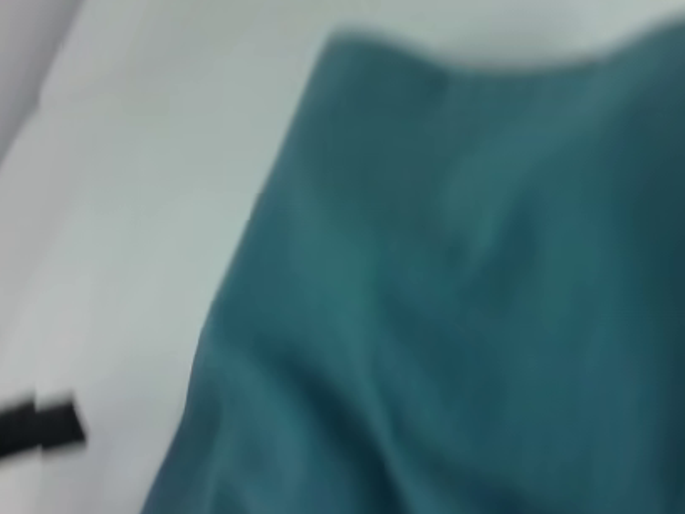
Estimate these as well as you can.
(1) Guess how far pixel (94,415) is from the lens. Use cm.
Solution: 56.2
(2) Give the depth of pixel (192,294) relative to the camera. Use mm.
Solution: 545
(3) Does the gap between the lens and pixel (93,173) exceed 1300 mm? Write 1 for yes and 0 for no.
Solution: 0
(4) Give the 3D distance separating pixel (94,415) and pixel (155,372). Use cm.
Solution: 5.3
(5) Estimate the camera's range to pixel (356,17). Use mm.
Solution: 550
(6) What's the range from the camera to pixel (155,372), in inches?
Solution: 21.0
